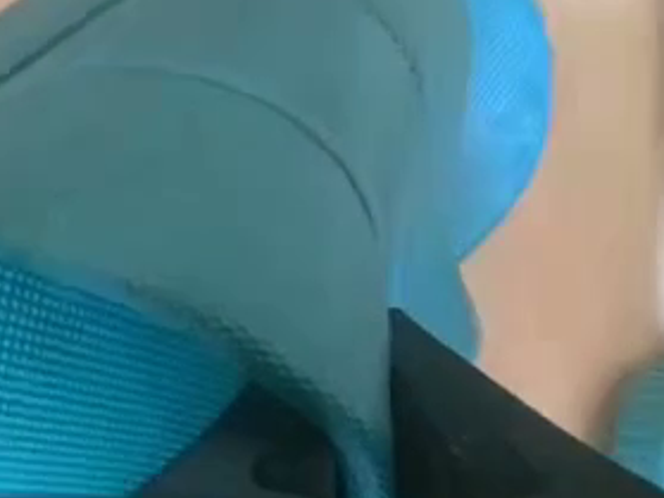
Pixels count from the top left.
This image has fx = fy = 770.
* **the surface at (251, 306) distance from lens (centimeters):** 7.5
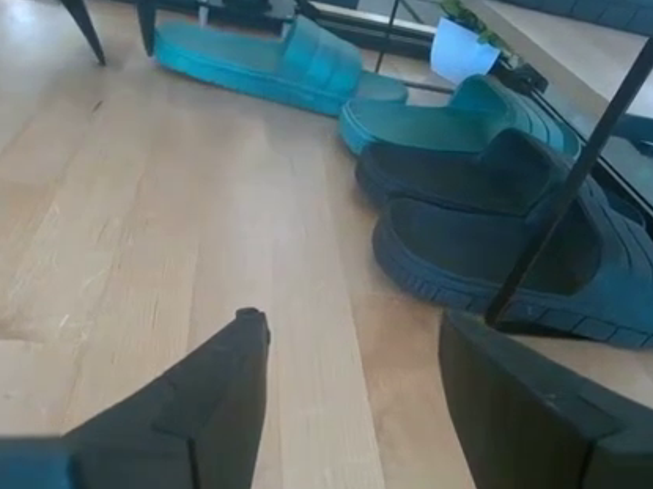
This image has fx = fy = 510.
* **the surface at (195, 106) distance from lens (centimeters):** 47.5
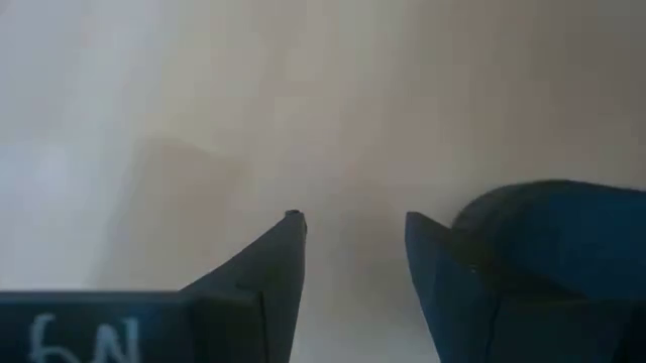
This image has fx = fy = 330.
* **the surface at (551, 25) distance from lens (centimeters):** 13.1
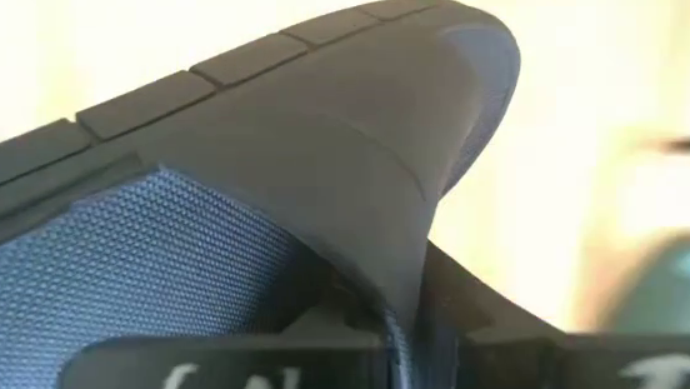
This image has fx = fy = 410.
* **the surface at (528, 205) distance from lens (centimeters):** 30.0
